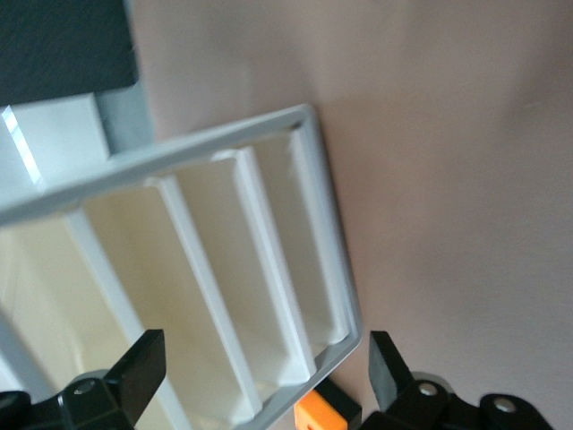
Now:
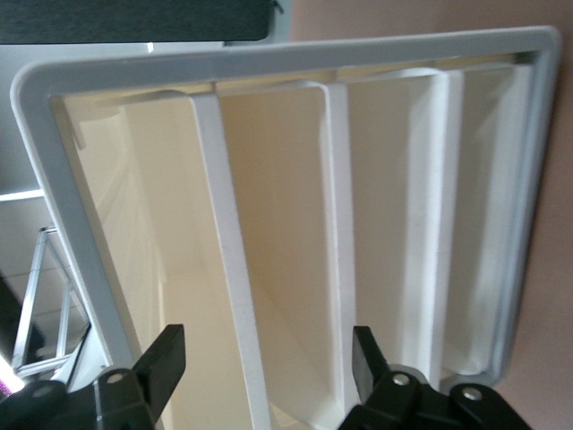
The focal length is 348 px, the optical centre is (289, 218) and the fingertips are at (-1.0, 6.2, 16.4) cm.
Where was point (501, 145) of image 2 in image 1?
[304, 180]
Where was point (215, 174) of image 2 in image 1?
[95, 258]
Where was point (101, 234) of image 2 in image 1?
[14, 322]
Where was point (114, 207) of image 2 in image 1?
[17, 298]
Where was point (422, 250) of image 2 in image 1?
[268, 265]
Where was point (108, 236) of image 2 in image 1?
[19, 322]
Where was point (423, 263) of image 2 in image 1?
[272, 273]
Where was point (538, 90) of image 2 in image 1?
[312, 143]
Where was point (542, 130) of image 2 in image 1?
[324, 166]
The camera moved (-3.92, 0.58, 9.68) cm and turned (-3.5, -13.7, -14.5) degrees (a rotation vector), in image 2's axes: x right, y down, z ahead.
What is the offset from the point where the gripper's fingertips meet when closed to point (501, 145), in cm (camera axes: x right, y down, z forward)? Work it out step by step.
Same point in image 1: (304, 180)
Lens distortion: small
Corrected for the turn = (304, 180) rotated by (3.5, 13.7, 14.5) degrees = (402, 172)
Shift in x = 402 − 501 = -99 px
Pixels from centre = 402 − 289 = 113 px
Depth = (focal length × move right − pixels from centre × move ahead) ÷ shift = (348 × (-3.92) − 113 × 9.68) ÷ (-99) = (-1364.16 − 1093.84) ÷ (-99) = -2458 ÷ (-99) = 24.8 cm
Right of the camera ≈ 15.3 cm
Down from the camera ≈ -5.3 cm
From the fingertips = (right, down, depth) − fingertips = (15.3, -5.3, 24.8) − (-1.0, 6.2, 16.4) = (16.3, -11.5, 8.4) cm
Between the fingers? no
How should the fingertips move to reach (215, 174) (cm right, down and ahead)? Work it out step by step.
Same point in image 1: (95, 258)
Lens distortion: small
Corrected for the turn = (95, 258) rotated by (3.5, 13.7, 14.5) degrees = (192, 199)
Shift in y = 199 − 174 = 25 px
Pixels from centre = 199 − 218 = -19 px
Depth = (focal length × move down − pixels from centre × move ahead) ÷ shift = (348 × 0.58 − (-19) × 9.68) ÷ 25 = (201.84 − (-183.92)) ÷ 25 = 385.76 ÷ 25 = 15.4 cm
Right of the camera = (x − centre x) × depth ÷ focal length = (215 − 289) × 15.4 ÷ 348 = -3.3 cm
Down from the camera = (y − centre y) × depth ÷ focal length = (174 − 218) × 15.4 ÷ 348 = -1.9 cm
From the fingertips = (right, down, depth) − fingertips = (-3.3, -1.9, 15.4) − (-1.0, 6.2, 16.4) = (-2.3, -8.1, -1.0) cm
Between the fingers? no
